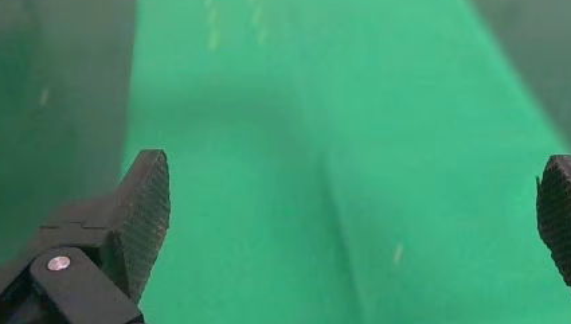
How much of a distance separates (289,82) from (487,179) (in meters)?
0.324

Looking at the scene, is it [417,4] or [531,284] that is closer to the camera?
[531,284]

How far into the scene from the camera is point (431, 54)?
91.6 cm

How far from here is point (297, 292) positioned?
0.634 metres

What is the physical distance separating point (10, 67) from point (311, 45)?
137.6 centimetres

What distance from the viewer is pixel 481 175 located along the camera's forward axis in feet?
2.417

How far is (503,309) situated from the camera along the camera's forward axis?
59.1cm

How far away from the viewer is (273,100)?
85.4 centimetres

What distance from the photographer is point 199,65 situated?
3.009 feet

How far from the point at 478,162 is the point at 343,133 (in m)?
0.184

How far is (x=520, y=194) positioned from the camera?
713 millimetres

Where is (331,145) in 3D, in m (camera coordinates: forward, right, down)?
(0.785, 0.062, -0.022)

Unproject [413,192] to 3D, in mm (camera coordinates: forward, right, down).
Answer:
(721, 159, 38)

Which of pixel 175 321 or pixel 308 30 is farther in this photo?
pixel 308 30

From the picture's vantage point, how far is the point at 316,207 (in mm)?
716

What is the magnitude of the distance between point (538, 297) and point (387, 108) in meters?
0.340

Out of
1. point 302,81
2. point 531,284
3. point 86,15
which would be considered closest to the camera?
point 531,284

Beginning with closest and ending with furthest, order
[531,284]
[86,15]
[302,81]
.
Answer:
[531,284], [302,81], [86,15]

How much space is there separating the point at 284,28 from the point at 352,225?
16.53 inches

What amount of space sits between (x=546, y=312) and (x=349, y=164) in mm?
292

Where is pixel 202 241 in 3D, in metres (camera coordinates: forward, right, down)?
(0.689, -0.095, 0.091)

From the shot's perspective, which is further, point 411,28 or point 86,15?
point 86,15

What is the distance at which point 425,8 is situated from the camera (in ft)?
3.313
